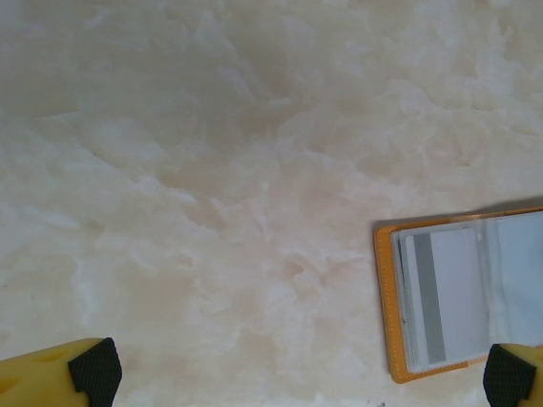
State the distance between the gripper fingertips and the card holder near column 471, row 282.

About 202 millimeters.

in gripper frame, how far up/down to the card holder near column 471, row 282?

Down: 78 millimeters.

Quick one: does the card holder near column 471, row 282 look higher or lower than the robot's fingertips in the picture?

Higher.

